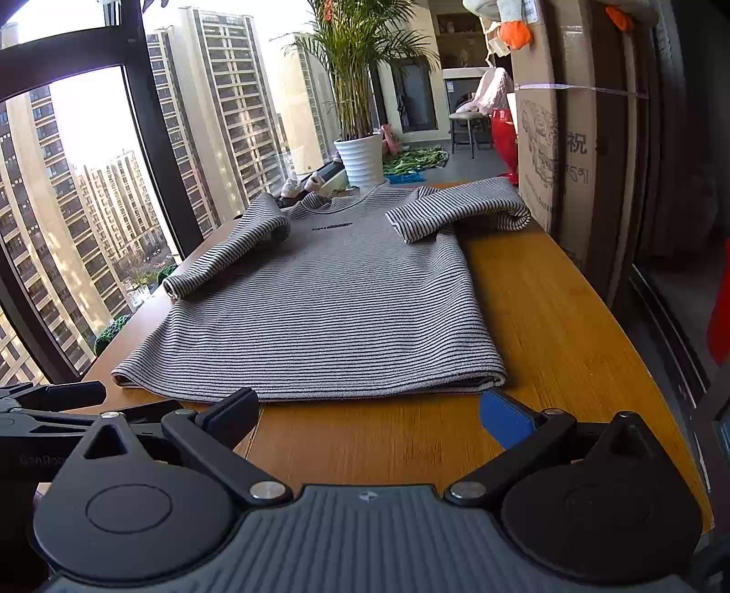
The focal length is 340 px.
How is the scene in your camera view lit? Bright daylight comes in through the windows on the left, and the sky outside looks washed out.
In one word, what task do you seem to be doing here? Folding
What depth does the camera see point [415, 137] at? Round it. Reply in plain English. The distance between the lens and point [415, 137] is 143 inches.
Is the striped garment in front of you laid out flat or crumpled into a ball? Laid out flat
